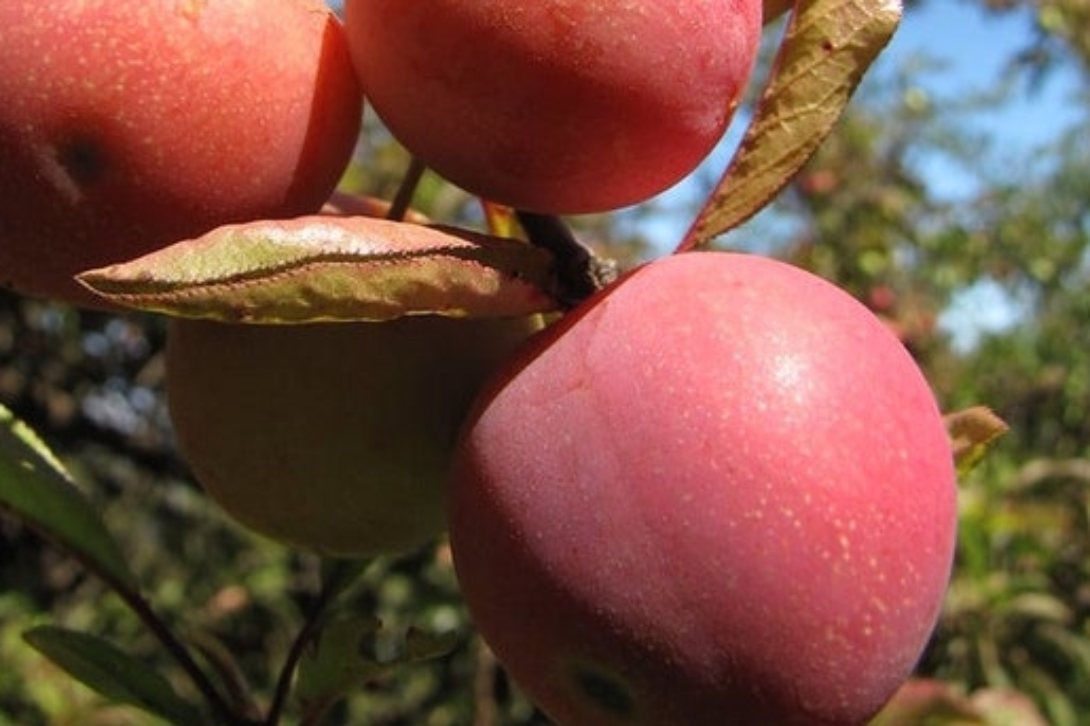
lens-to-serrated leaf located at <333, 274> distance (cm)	17.5
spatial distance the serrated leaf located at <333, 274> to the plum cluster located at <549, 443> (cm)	2.4
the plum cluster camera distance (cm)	18.1
